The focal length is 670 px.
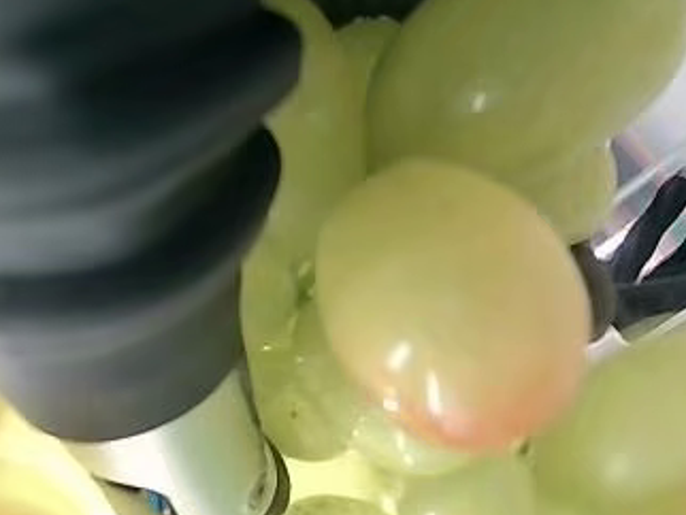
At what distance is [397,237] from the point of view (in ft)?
0.232

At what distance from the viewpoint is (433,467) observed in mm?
87

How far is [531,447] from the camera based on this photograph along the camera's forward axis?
10.0 centimetres

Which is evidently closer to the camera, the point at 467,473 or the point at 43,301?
the point at 43,301

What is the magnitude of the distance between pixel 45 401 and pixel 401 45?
55 millimetres

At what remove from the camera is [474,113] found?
0.254ft

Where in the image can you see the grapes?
[474, 288]

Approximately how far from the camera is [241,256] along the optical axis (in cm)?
6.6

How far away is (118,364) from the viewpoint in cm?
6.5

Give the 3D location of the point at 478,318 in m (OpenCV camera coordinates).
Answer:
(0.013, 0.006, 0.067)

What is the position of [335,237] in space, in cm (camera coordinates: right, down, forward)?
(-0.1, -0.2, 7.6)

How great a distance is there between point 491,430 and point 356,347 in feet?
0.055

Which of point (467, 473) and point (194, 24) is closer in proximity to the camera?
point (194, 24)

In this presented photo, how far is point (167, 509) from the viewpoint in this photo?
8.7 cm

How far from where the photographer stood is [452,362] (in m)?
0.067

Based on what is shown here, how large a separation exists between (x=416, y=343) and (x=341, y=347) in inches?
0.40

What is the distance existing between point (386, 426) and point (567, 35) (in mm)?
47
